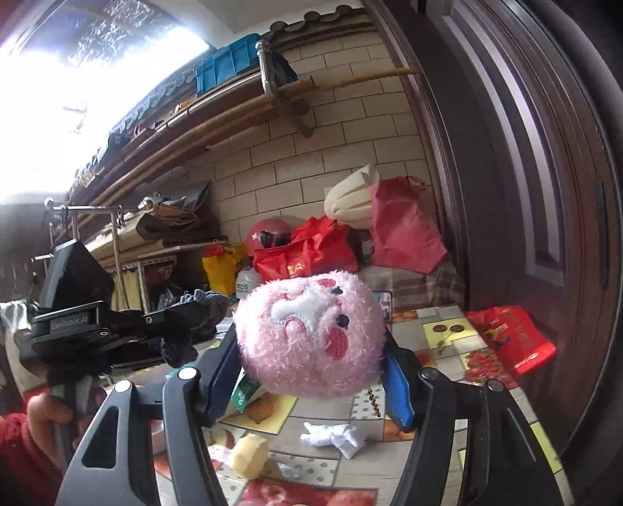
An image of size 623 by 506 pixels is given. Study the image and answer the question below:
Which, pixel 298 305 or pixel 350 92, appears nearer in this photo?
pixel 298 305

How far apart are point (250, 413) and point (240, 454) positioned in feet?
0.537

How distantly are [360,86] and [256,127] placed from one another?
2.120 feet

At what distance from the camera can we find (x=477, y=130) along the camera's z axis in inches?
23.30

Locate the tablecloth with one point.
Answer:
(447,334)

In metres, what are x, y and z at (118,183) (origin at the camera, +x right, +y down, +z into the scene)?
(-1.199, -0.509, 1.093)

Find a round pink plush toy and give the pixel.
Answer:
(309, 336)

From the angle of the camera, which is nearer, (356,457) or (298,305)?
(298,305)

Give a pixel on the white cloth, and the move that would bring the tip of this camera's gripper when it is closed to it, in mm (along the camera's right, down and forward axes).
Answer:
(337, 436), offset (35, 180, 114)

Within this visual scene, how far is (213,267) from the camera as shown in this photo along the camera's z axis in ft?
3.588

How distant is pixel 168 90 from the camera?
123.4cm

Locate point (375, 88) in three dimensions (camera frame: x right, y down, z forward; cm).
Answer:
(35.9, -95.1, 100.7)

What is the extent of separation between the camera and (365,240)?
3.257 feet

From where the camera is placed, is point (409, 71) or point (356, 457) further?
point (409, 71)

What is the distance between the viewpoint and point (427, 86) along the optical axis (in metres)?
0.649

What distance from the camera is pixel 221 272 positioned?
3.637 feet

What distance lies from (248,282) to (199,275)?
504 mm

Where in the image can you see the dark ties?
(216, 303)

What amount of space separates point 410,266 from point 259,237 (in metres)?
0.656

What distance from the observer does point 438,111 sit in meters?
0.653

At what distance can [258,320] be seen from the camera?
9.5 centimetres
